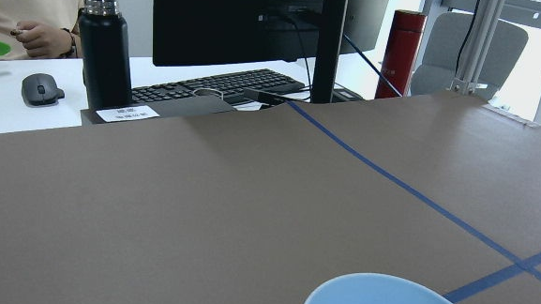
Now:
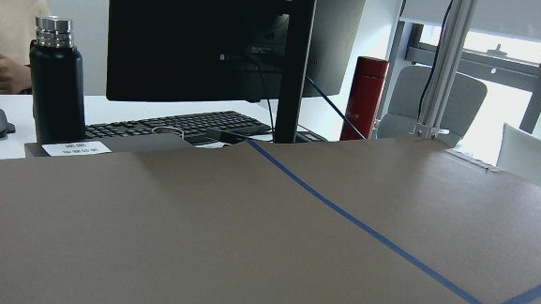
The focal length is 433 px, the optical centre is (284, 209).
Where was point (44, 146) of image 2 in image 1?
[98, 112]
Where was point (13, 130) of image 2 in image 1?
[63, 96]
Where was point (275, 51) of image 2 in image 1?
[311, 9]
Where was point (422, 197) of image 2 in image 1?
[459, 155]
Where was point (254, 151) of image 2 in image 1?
[295, 113]
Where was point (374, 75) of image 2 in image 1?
[411, 29]
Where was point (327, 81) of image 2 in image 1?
[363, 36]
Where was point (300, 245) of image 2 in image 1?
[344, 203]
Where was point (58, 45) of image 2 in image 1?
[105, 13]
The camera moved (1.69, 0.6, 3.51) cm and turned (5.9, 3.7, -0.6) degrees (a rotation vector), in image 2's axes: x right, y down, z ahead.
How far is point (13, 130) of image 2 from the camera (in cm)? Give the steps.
Same point in image 1: (63, 96)
Lens distortion: small
Without the rotation = (63, 96) rotated by (-5.9, -3.7, 0.6) degrees = (33, 137)
Shift in x = 33 - 13 = 20 px
Pixels from centre = 33 - 284 = -251 px
Depth = (focal length * move right - pixels from centre * move ahead) / shift = (433 * 1.69 - (-251) * 3.51) / 20 = (731.77 - (-881.01)) / 20 = 1612.78 / 20 = 80.6 cm
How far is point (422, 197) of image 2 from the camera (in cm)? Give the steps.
Same point in image 1: (459, 155)
Lens distortion: small
Without the rotation = (459, 155) rotated by (-5.9, -3.7, 0.6) degrees = (426, 202)
Shift in y = 202 - 197 = 5 px, too small to triangulate
Estimated depth: about 55.6 cm
